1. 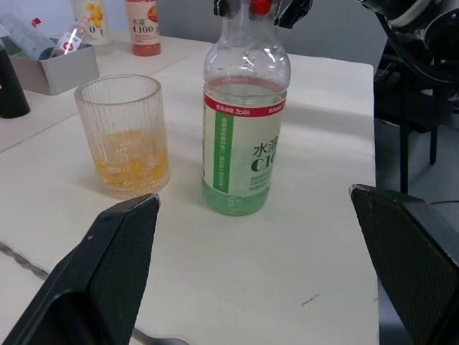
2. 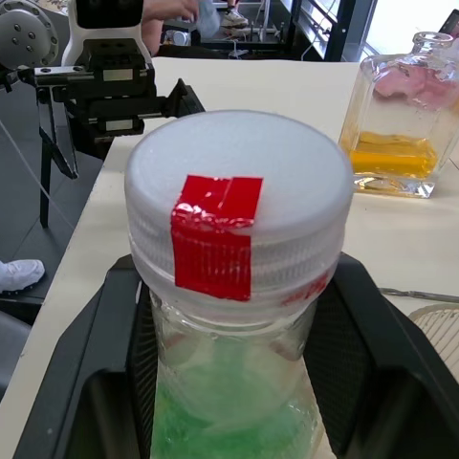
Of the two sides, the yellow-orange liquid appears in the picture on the right.
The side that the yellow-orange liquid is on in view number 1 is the left.
